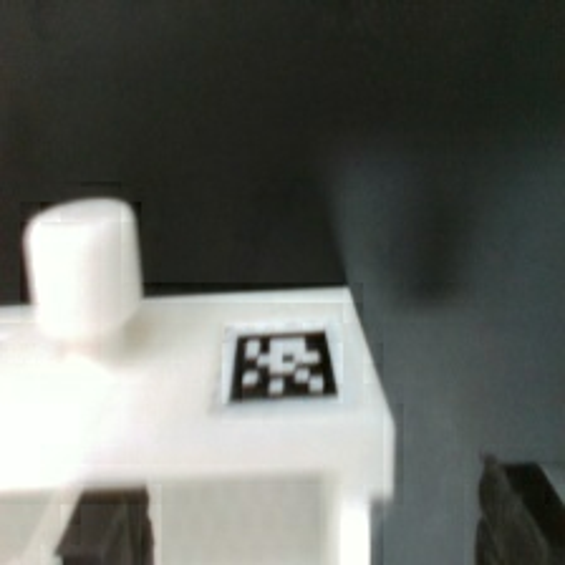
1. Along the viewing direction, how far away is the surface at (x=205, y=470) in inches? Reply in plain English.
Maybe 2.5 inches.
2. How far is the surface at (x=177, y=109) from me, looking through this camera in inches? Reply in plain English.
Close to 3.7 inches.
3. the depth at the box at (x=177, y=404) in inches? Reply in plain English.
About 2.8 inches from the camera.
4. quick q: the surface at (x=359, y=490) farther from cam than the surface at (x=208, y=61)?
No.
5. Tell me the distance from the viewpoint to the surface at (x=518, y=46). Measure in inches. Reply in plain English.
Approximately 3.7 inches.
6. what is distance of the surface at (x=170, y=223) to the camera
Measure in inches. Reply in plain English.
I'd say 3.9 inches.
7. How much distance separates the camera from the surface at (x=316, y=498) in inches? Reply in plain English.
4.5 inches or so.
